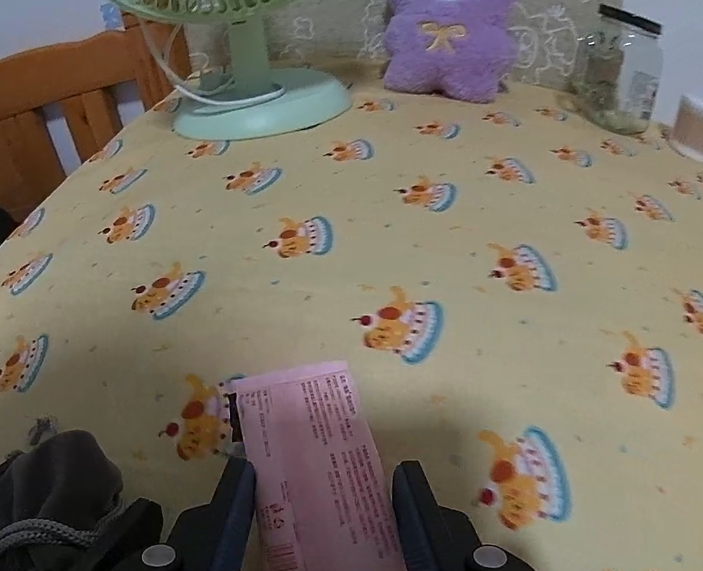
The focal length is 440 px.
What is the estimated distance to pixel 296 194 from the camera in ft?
0.894

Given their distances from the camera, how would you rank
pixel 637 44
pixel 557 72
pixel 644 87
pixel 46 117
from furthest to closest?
pixel 46 117 → pixel 557 72 → pixel 644 87 → pixel 637 44

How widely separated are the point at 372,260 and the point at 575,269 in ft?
0.361

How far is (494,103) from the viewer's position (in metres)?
0.422

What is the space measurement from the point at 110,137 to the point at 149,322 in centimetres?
55.1

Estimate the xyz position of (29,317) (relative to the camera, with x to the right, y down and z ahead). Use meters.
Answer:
(-0.179, 0.010, 0.199)

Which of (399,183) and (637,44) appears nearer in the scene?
(399,183)

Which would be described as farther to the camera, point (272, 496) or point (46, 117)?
point (46, 117)

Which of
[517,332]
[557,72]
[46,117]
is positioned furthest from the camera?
[46,117]

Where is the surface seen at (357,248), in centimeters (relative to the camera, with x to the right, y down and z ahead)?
(0.3, -1.9, 22.9)

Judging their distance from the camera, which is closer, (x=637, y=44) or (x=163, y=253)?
(x=163, y=253)

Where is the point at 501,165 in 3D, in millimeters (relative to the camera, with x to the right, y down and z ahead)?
(110, -91, 306)

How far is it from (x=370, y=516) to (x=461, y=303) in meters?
0.118

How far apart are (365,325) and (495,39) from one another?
0.363m

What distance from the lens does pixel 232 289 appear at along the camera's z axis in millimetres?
208

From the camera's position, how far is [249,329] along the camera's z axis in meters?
0.188

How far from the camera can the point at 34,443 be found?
142 mm

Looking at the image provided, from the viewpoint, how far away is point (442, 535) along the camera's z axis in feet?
0.259

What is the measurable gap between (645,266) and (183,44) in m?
0.582

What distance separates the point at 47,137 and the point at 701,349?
87.4 centimetres

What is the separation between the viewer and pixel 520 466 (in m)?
0.138

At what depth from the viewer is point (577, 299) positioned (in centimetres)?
20.2

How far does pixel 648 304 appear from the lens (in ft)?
0.656
